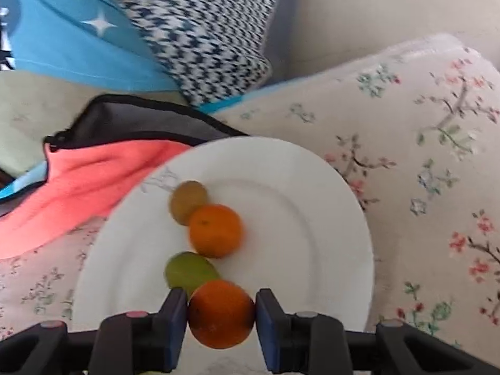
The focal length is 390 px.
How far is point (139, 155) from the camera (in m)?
0.307
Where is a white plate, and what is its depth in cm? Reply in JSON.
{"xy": [307, 249], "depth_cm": 21.0}
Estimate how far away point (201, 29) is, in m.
0.404
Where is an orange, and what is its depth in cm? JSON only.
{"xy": [216, 232], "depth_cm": 22.4}
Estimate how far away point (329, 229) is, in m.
0.205
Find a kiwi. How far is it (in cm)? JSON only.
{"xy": [190, 196], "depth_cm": 24.7}
